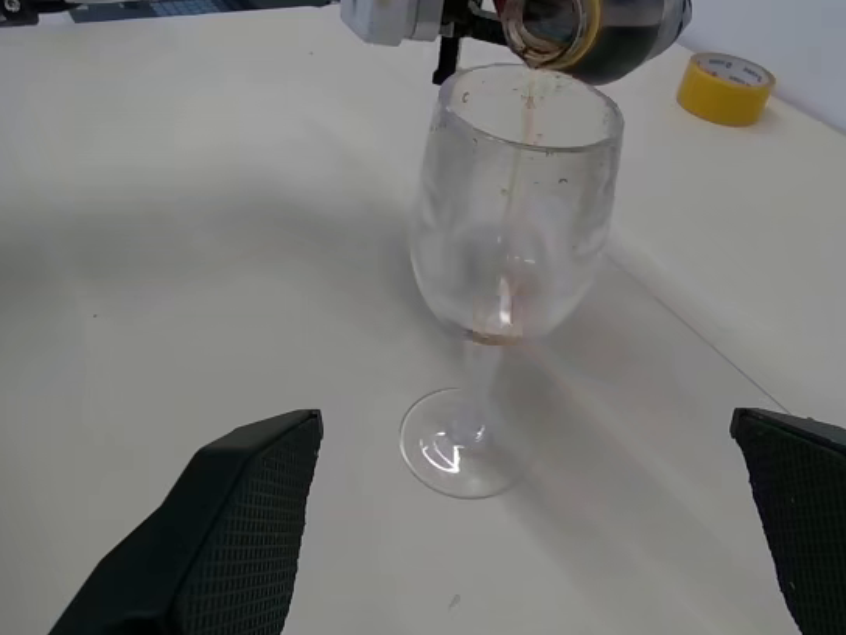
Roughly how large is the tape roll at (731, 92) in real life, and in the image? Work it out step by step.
Actual span ≈ 8.8 cm
Endpoints: (684, 73), (764, 105)
Span in the image = √((764 - 684)² + (105 - 73)²) = 86 px
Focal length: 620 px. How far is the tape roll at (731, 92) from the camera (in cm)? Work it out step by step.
Distance = focal length · actual span / span in the image = 620 · 8.8 / 86 = 63.4 cm
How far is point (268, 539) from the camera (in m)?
0.079
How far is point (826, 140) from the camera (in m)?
0.650
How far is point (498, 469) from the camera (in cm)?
31.3
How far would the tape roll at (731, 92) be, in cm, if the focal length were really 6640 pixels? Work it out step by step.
Distance = focal length · actual span / span in the image = 6640 · 8.8 / 86 = 679.4 cm
